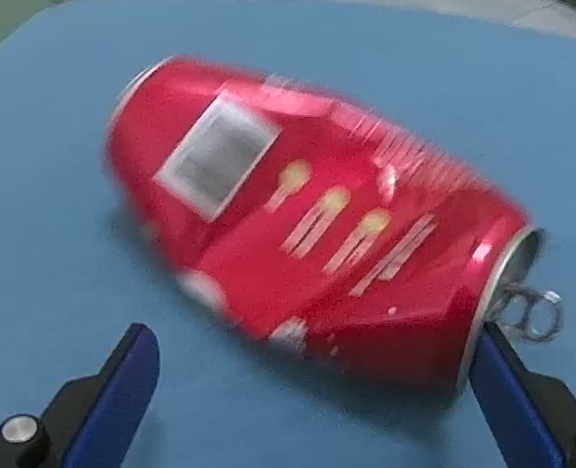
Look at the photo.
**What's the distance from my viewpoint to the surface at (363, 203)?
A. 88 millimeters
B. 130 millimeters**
B

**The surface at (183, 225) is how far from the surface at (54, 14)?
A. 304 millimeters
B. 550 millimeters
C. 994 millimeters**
A

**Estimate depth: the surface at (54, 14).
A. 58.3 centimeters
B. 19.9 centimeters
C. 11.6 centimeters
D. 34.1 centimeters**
D

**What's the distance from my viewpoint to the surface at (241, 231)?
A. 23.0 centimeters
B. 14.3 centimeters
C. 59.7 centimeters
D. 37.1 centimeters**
B

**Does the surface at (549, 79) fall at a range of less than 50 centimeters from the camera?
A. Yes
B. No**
A

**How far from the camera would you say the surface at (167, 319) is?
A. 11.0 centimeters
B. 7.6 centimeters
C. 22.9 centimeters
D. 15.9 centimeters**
D

